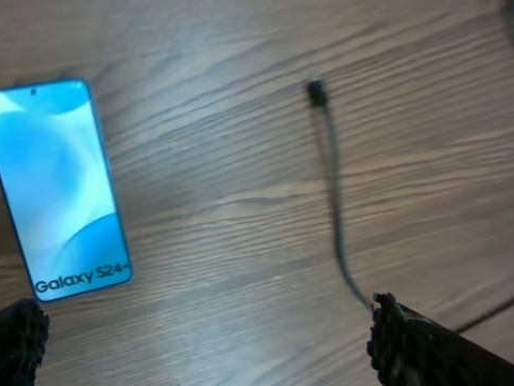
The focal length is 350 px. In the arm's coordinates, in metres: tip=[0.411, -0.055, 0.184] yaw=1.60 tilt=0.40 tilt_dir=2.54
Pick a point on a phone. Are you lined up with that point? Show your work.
Phone: pixel (43, 127)
Where the gripper would land: (153, 203)
Error right in the picture ≈ -0.077 m
Error up in the picture ≈ 0.059 m
Picture right, in the arm's axes = (cos(yaw), sin(yaw)) = (cos(1.60), sin(1.60)) = (-0.029, 1.000)
Picture up, in the arm's axes = (-sin(yaw), cos(yaw)) = (-1.000, -0.029)
Move = error right × picture right + error up × picture up = -0.077 × (-0.029, 1.000) + 0.059 × (-1.000, -0.029) = (-0.057, -0.079) m
Goal = tip + move = (0.411, -0.055) + (-0.057, -0.079) = (0.354, -0.134) m
Length of the move = √((-0.057)² + (-0.079)²) = 0.097 m
Lined up (within 0.02 m)? 0.097 ≥ 0.02, so no
